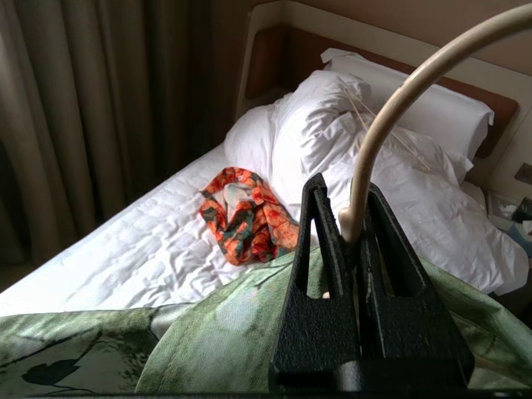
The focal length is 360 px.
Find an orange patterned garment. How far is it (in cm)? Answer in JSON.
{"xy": [251, 223], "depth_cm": 106.2}
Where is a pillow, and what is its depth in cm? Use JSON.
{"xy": [446, 115], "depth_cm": 145.9}
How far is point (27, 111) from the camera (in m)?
1.386
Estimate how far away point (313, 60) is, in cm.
166.5
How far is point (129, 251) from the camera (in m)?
1.010
